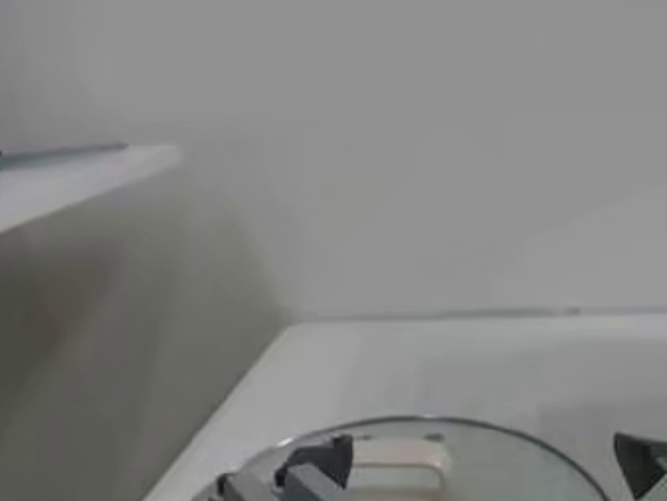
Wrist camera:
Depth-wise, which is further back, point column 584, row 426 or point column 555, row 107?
point column 555, row 107
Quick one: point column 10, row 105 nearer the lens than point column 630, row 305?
no
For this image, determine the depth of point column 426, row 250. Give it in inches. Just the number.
27.1
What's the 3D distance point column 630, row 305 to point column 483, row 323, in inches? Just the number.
6.3
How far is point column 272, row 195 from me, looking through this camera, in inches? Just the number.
28.0
